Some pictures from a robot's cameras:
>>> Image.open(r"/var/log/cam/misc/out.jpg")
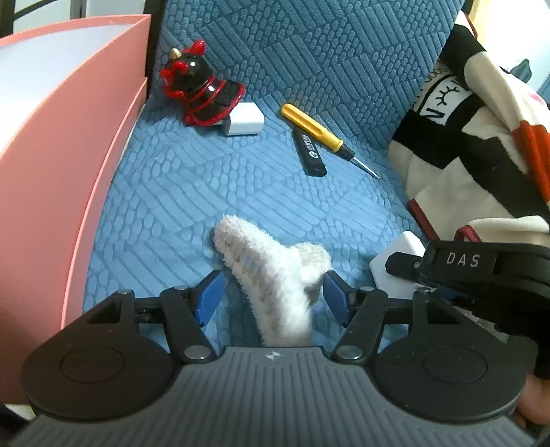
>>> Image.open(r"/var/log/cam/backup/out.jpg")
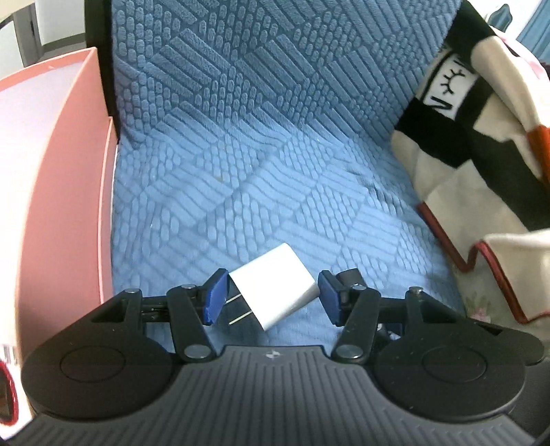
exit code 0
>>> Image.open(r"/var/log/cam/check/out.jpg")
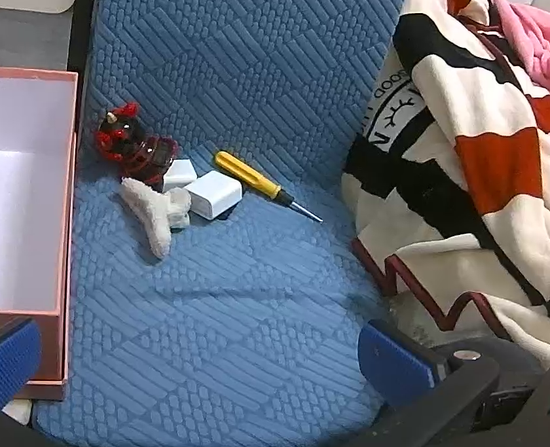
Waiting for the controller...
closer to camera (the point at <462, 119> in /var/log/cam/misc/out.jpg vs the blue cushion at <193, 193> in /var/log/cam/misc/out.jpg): the blue cushion at <193, 193> in /var/log/cam/misc/out.jpg
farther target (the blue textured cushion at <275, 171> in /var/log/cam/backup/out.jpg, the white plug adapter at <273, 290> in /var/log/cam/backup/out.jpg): the blue textured cushion
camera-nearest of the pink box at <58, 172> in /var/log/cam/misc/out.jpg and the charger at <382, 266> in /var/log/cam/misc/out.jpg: the pink box
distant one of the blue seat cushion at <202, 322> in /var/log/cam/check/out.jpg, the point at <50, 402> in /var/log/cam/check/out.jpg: the blue seat cushion at <202, 322> in /var/log/cam/check/out.jpg
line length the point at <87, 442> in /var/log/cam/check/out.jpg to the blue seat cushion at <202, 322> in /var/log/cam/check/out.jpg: 17.3 cm
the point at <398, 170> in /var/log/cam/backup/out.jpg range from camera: 33.2 cm
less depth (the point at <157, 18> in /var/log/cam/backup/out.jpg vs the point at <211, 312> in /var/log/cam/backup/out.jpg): the point at <211, 312> in /var/log/cam/backup/out.jpg
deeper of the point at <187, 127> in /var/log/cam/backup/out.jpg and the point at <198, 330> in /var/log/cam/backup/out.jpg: the point at <187, 127> in /var/log/cam/backup/out.jpg
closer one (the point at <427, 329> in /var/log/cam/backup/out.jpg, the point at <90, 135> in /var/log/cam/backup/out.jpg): the point at <427, 329> in /var/log/cam/backup/out.jpg
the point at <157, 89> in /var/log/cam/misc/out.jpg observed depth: 27.4 cm
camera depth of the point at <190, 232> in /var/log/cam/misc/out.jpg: 20.3 cm
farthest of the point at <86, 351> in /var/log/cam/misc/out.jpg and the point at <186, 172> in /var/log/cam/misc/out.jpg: the point at <186, 172> in /var/log/cam/misc/out.jpg
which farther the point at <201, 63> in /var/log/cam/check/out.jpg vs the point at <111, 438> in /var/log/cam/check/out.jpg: the point at <201, 63> in /var/log/cam/check/out.jpg
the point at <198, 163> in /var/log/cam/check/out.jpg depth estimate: 65.6 cm
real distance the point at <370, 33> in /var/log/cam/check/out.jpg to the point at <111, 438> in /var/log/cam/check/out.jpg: 53.8 cm
